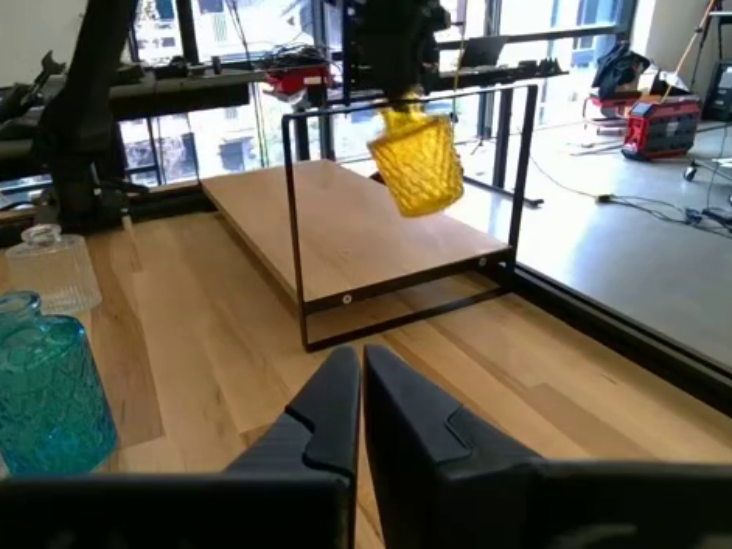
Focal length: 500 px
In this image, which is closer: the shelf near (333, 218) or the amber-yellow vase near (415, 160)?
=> The amber-yellow vase.
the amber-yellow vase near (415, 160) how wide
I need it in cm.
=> Roughly 6.5cm.
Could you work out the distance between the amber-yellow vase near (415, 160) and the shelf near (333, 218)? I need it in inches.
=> Roughly 5.1in.
